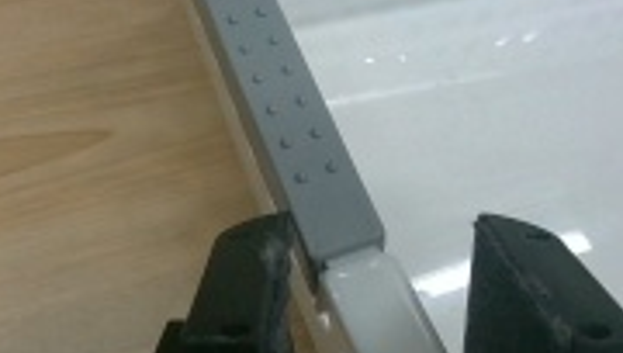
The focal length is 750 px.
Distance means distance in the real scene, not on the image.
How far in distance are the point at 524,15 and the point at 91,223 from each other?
0.489 ft

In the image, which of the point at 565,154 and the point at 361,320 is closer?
the point at 361,320

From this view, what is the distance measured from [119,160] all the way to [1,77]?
43 mm

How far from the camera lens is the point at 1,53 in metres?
0.213

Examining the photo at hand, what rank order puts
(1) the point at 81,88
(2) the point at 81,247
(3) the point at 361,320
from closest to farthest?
(3) the point at 361,320 → (2) the point at 81,247 → (1) the point at 81,88

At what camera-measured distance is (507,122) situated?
0.221 m

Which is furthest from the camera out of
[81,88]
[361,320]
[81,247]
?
[81,88]

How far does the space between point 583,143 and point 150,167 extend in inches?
4.84

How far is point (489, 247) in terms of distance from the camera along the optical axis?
9.6 cm

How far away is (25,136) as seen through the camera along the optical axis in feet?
0.652

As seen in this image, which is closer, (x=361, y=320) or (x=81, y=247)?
(x=361, y=320)

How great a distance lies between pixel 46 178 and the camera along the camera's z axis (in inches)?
7.56

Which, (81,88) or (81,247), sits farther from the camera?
(81,88)

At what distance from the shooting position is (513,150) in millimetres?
216

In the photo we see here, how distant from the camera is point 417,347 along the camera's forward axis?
0.310 feet

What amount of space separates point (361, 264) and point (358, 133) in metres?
0.117

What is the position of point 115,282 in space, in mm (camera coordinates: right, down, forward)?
(-47, 25, 178)

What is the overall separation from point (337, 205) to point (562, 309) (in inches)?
1.38

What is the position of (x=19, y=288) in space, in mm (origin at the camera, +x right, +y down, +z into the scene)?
(-69, 27, 174)

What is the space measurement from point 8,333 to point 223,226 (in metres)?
0.056

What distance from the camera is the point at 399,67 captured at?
228 millimetres

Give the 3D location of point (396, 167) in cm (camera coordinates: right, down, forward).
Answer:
(2.3, -0.2, 20.9)

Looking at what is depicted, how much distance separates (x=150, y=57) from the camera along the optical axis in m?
0.219
